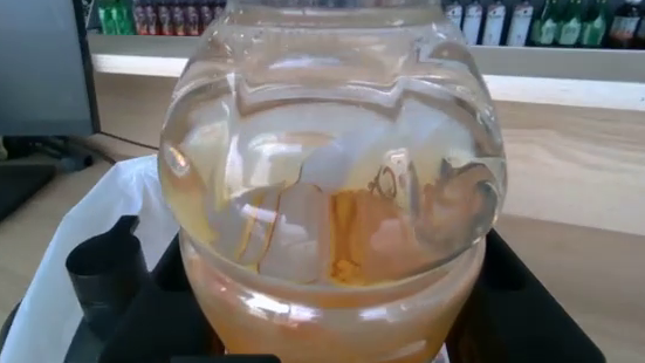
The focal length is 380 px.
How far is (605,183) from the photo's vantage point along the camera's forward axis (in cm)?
43.0

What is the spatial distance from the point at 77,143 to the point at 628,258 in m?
0.751

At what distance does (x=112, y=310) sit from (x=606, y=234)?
479mm

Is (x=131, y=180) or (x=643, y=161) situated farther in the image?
(x=643, y=161)

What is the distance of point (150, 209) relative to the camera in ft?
0.828

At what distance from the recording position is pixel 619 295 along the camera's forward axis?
1.152ft

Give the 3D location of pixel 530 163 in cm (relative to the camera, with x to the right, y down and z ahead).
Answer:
(23.1, -2.0, 44.0)

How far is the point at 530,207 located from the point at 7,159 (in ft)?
2.513

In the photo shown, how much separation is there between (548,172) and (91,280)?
452mm

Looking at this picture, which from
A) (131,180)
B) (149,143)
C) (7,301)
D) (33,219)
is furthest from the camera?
(149,143)

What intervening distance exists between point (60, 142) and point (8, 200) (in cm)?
16.5

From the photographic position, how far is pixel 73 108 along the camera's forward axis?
406mm

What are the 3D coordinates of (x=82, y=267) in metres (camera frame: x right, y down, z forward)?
(-0.099, 0.036, 0.151)

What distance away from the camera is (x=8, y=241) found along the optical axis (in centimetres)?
42.3

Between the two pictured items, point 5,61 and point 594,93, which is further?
point 5,61

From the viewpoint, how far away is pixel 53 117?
16.15 inches

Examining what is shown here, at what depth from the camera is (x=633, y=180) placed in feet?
1.386

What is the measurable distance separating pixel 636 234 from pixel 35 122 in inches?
26.37

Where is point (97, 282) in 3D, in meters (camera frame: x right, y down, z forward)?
(-0.091, 0.041, 0.148)

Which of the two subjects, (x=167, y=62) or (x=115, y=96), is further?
(x=115, y=96)

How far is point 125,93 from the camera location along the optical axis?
1.723 feet

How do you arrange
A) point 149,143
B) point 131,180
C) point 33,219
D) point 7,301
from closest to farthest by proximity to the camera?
point 131,180 < point 7,301 < point 33,219 < point 149,143

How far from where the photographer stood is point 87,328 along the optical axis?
0.171 metres
